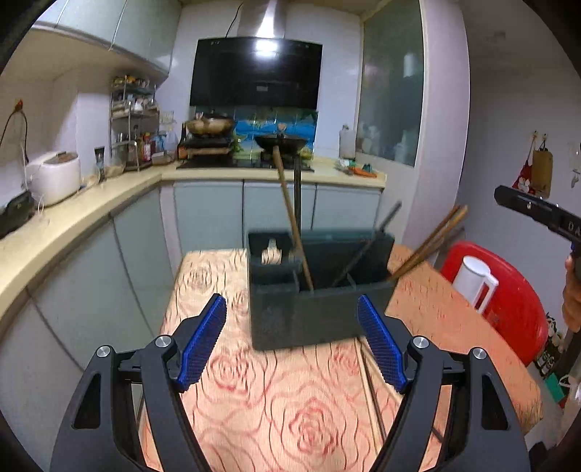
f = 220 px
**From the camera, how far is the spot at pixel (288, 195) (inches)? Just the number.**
9.4

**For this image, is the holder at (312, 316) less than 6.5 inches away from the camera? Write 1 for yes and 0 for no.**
0

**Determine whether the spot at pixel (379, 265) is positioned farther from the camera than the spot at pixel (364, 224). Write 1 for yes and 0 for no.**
0

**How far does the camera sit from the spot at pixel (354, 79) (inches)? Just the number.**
51.5

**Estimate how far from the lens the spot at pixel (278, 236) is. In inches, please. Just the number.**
11.9

